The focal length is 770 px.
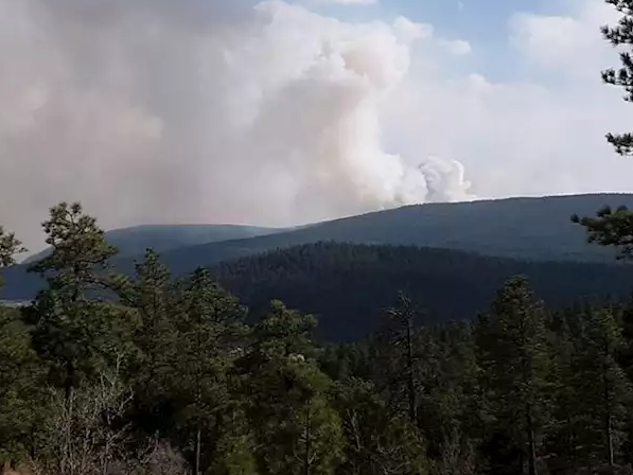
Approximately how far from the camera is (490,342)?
139 feet

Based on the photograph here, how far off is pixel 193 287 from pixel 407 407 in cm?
1230

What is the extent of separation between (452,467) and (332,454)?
726cm

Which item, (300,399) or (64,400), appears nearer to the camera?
(64,400)

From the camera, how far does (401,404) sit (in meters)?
36.7

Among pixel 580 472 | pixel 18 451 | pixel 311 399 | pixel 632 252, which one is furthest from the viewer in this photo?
pixel 580 472

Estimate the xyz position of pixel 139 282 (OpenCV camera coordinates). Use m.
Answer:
(-8.96, 2.26, 38.29)

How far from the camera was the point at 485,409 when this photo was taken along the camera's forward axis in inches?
1679

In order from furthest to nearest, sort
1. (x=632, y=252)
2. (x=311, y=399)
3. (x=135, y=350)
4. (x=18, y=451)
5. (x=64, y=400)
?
1. (x=135, y=350)
2. (x=18, y=451)
3. (x=311, y=399)
4. (x=64, y=400)
5. (x=632, y=252)

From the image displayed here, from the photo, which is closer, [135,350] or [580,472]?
[135,350]

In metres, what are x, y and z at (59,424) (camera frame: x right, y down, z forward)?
(-4.52, 3.28, 13.40)

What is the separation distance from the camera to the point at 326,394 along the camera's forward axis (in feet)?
63.3

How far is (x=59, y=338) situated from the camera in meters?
29.8

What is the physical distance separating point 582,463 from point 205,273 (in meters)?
26.9

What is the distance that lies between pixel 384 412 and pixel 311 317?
261 inches

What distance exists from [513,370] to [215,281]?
16783 millimetres

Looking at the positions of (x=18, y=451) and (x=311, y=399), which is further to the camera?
(x=18, y=451)

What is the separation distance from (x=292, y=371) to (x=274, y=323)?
13.5 m

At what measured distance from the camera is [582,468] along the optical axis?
48334mm

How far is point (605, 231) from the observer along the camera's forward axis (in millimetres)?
12145

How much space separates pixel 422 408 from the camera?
45.9 metres

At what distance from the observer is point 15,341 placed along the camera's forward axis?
25663 millimetres

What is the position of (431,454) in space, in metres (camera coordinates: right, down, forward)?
(7.71, 14.78, 54.01)
